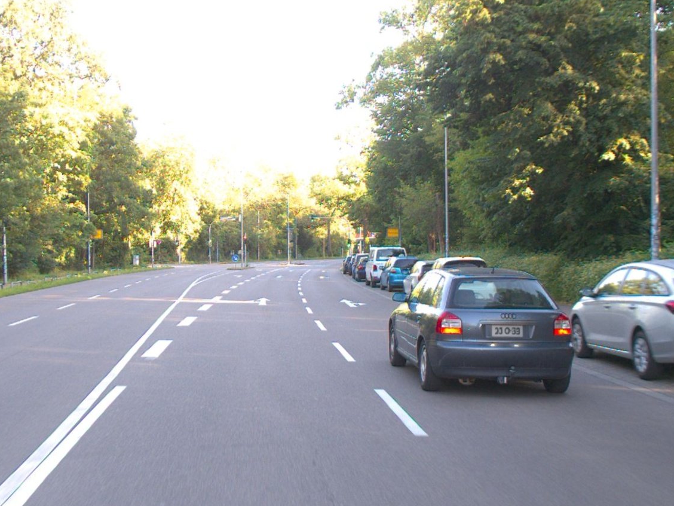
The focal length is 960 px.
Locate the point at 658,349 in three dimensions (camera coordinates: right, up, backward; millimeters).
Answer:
(4050, -1167, -12595)

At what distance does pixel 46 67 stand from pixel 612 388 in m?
62.2

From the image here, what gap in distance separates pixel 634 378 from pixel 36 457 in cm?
825

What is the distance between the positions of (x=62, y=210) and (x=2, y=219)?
23467 mm

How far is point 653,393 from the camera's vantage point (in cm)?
1129

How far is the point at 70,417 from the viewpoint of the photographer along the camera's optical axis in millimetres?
8663

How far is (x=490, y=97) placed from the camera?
28.1m

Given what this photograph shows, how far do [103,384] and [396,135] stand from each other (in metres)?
63.3

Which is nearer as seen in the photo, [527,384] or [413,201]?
[527,384]

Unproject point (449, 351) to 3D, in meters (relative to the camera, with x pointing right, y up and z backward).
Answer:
(1.20, -1.01, -10.52)

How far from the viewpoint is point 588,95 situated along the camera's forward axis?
30.0 m

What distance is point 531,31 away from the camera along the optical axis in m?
27.1

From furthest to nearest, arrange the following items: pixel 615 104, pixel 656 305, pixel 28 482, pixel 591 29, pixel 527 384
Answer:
pixel 615 104 > pixel 591 29 > pixel 656 305 > pixel 527 384 > pixel 28 482

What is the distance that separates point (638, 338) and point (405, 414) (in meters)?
4.98

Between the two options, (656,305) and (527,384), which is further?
(656,305)

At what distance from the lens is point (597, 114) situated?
28137mm

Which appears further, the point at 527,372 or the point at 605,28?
the point at 605,28

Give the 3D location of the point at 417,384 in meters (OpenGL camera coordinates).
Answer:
(0.96, -1.51, -11.75)

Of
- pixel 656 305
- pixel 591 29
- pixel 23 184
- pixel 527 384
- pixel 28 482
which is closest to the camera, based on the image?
pixel 28 482

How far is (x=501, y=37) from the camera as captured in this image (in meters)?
30.1

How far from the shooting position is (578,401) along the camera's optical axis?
34.7 feet

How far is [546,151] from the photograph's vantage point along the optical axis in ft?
103

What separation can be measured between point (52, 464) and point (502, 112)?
2624cm
